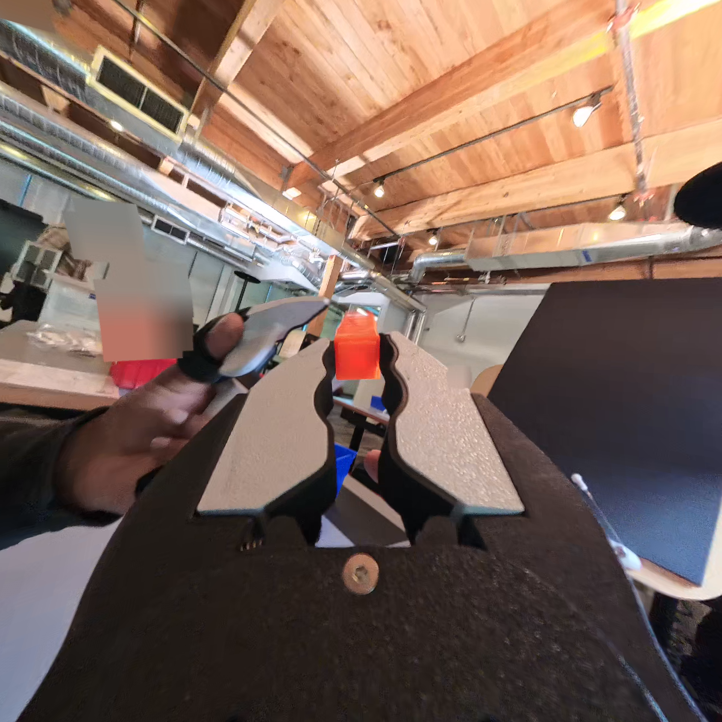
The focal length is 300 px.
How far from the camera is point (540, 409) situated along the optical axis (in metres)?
0.48

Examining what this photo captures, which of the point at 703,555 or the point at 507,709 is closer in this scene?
the point at 507,709

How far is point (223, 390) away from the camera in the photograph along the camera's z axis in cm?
21.7

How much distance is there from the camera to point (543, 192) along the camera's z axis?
2.90 metres

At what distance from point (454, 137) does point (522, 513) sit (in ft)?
12.28

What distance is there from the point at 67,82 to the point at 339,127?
2.32 m

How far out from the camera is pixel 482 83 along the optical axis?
2.11 metres

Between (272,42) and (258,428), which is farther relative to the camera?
(272,42)

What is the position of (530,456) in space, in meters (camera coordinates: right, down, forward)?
(0.041, 0.023, 0.074)

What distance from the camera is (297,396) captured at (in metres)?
0.09

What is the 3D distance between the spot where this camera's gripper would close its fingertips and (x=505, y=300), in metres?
5.40

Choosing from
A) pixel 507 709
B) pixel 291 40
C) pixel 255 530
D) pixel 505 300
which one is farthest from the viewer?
pixel 505 300

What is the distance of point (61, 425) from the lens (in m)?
0.20

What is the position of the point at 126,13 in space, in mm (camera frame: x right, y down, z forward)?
(-2072, -3068, 2673)

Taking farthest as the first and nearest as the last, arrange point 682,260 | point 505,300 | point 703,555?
point 505,300, point 682,260, point 703,555

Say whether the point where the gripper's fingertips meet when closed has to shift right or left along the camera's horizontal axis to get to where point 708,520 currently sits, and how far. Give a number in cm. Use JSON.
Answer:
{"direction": "right", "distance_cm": 36.1}

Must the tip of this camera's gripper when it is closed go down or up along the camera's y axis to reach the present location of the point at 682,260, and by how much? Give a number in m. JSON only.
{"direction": "up", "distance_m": 1.128}

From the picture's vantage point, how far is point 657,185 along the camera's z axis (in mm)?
2321

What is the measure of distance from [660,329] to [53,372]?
1192 millimetres

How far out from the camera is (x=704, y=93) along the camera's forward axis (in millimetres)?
2039

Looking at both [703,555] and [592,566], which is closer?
[592,566]

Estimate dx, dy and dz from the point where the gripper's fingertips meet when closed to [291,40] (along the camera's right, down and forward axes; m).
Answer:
(-0.566, -2.625, 2.344)

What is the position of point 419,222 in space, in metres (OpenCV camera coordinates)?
(0.766, -1.810, 3.968)

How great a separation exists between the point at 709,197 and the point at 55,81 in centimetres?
435.6

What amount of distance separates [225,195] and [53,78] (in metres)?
1.93

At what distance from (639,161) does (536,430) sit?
2.69 m

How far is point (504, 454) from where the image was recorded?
0.07 m
